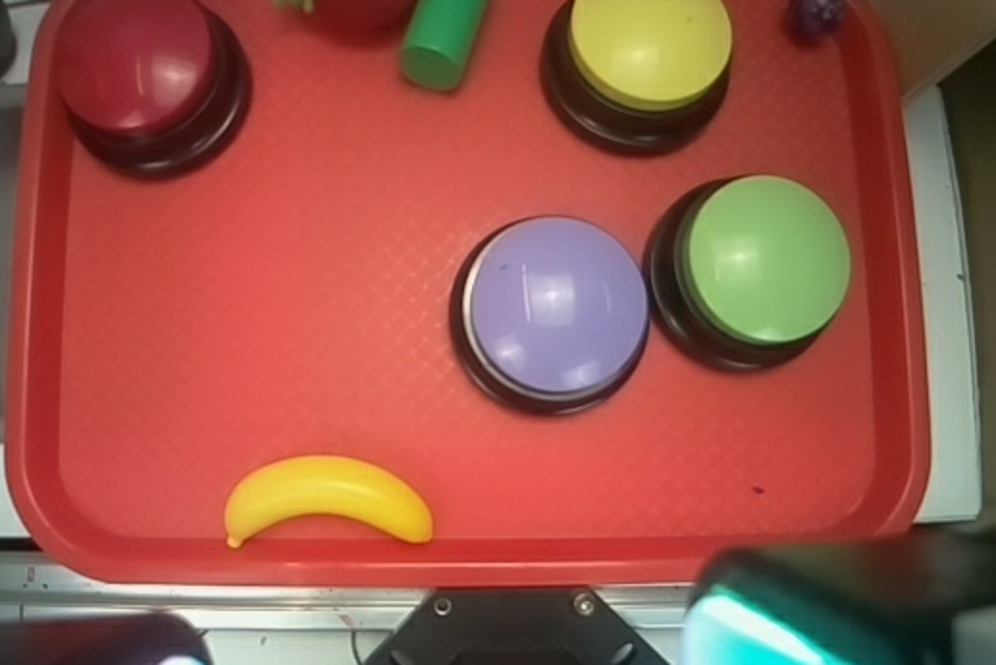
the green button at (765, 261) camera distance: 0.253 metres
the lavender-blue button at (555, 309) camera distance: 0.250 metres
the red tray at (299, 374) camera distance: 0.281 metres
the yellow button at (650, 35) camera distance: 0.256 metres
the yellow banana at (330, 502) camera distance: 0.258 metres
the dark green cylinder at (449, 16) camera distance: 0.263 metres
